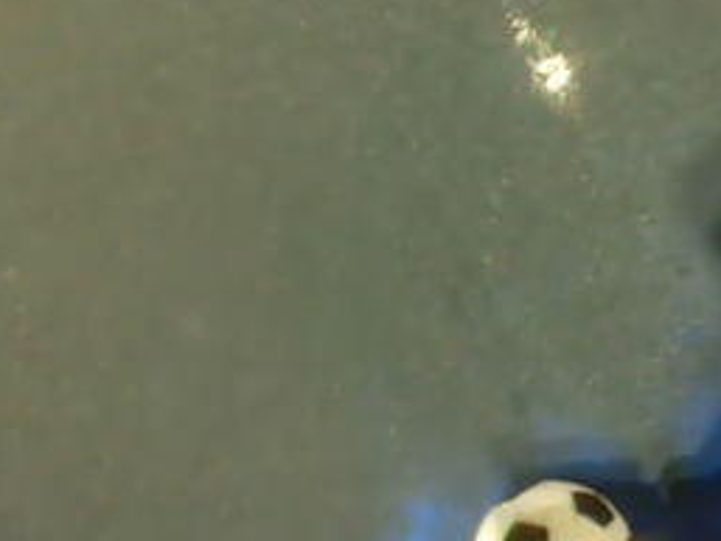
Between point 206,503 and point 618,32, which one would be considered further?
point 206,503

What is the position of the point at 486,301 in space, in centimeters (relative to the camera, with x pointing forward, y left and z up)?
(28.4, -2.8, -0.7)

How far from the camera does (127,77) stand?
0.970 feet

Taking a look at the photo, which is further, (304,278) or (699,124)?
(304,278)

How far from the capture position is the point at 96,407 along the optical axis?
0.305 m

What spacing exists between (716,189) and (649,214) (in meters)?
0.016

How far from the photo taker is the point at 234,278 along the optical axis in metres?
0.295

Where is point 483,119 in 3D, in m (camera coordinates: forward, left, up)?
(0.281, -0.027, 0.034)

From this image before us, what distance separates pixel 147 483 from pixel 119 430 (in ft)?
0.046

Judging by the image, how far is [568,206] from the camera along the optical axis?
0.278 metres

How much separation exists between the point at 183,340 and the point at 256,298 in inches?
0.78

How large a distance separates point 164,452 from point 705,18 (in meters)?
0.158

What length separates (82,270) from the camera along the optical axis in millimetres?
302

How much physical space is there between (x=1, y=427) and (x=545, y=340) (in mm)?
128

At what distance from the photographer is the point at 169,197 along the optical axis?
0.973 ft

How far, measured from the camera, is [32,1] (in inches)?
11.75

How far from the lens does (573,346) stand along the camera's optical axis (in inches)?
11.07

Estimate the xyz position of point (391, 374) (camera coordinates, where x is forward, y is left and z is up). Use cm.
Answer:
(29.0, -0.7, -2.4)

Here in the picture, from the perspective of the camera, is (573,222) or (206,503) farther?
(206,503)

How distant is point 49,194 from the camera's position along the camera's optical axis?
30.2cm

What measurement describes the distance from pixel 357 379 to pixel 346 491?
2.6 cm
